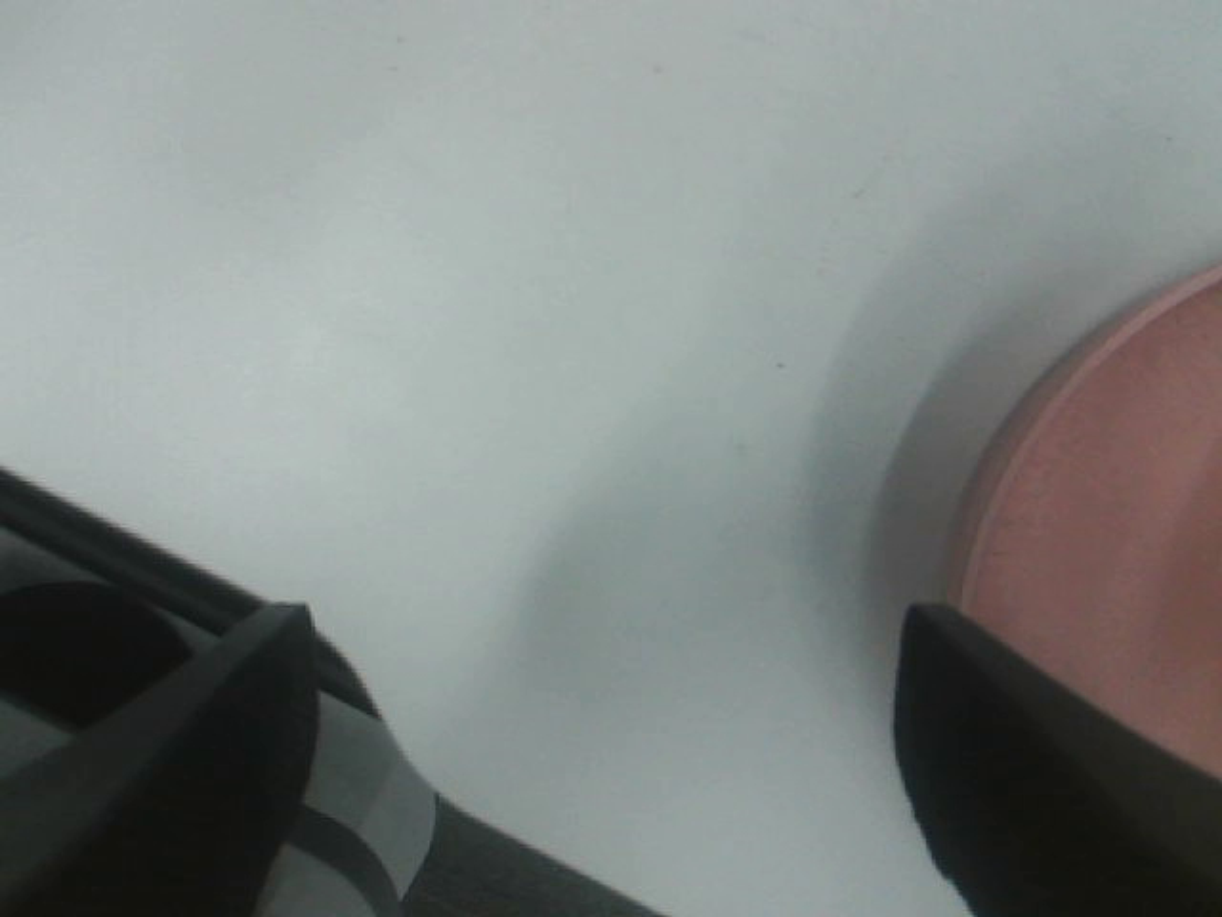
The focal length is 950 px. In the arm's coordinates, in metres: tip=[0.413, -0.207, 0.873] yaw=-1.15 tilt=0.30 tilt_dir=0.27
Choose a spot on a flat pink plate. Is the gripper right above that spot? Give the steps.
Flat pink plate: at (1108, 518)
Where the gripper would land: (578, 510)
Offset right in the picture ≈ 0.137 m
Offset up in the picture ≈ -0.001 m
Picture right, in the arm's axes = (cos(yaw), sin(yaw)) = (cos(-1.15), sin(-1.15)) = (0.408, -0.913)
Picture up, in the arm's axes = (-sin(yaw), cos(yaw)) = (0.913, 0.408)
Move = offset right × picture right + offset up × picture up = 0.137 × (0.408, -0.913) + (-0.001) × (0.913, 0.408) = (0.055, -0.125) m
Goal = tip + move = (0.413, -0.207) + (0.055, -0.125) = (0.468, -0.332) m
Distance to move = √(0.055² + (-0.125)²) = 0.137 m
Lined up (within 0.02 m)? 0.137 ≥ 0.02, so no
